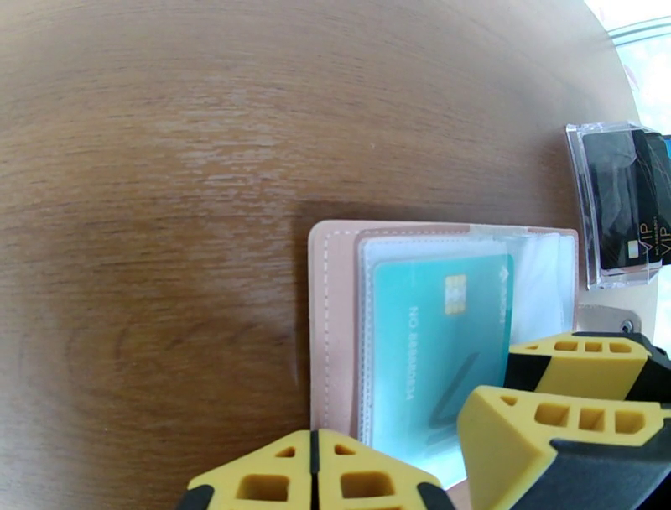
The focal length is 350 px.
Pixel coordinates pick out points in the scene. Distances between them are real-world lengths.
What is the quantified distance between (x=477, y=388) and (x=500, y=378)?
2.0 centimetres

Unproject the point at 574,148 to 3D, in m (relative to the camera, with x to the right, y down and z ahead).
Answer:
(0.150, -0.068, 0.157)

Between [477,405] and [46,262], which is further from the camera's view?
[477,405]

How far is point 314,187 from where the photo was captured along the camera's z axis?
8.8 centimetres

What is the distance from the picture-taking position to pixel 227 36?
0.251 ft

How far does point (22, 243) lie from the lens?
57 mm

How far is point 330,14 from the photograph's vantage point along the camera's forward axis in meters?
0.089

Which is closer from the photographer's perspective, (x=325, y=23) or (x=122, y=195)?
(x=122, y=195)

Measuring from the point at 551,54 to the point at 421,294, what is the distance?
0.200 m

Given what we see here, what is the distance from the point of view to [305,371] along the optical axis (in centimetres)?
8.8

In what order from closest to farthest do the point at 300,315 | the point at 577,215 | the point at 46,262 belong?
the point at 46,262, the point at 300,315, the point at 577,215

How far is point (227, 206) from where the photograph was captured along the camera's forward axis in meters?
0.079

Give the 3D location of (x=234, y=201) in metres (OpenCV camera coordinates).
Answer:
(-0.020, -0.014, 0.080)

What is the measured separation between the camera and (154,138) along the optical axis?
0.071m

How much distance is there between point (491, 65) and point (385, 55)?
0.210 feet

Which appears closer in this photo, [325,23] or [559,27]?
[325,23]

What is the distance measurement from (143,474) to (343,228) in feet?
0.273

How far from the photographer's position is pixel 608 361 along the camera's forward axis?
0.079 metres

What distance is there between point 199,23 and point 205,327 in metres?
0.079

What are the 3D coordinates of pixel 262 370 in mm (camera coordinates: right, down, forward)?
(-14, 26, 83)

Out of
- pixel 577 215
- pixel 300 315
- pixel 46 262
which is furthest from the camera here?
pixel 577 215

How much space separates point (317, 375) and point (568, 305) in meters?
0.131

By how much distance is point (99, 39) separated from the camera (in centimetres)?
6.1
